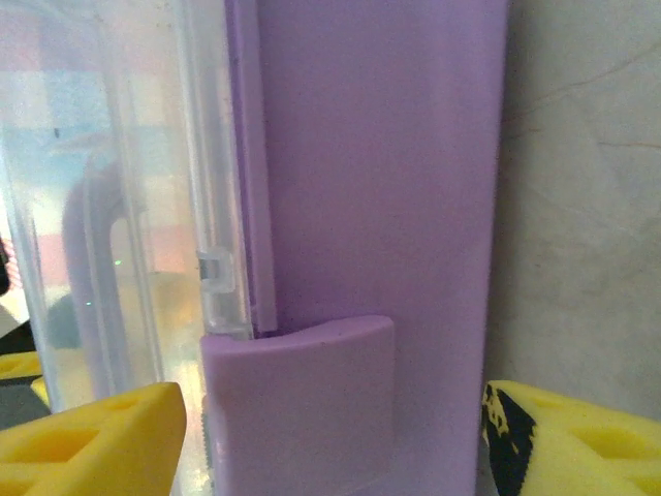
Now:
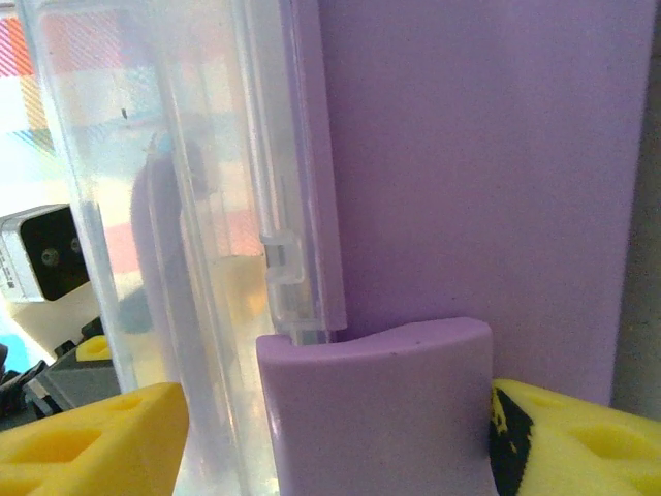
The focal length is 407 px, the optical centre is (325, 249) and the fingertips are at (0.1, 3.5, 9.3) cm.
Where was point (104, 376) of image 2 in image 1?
[14, 395]
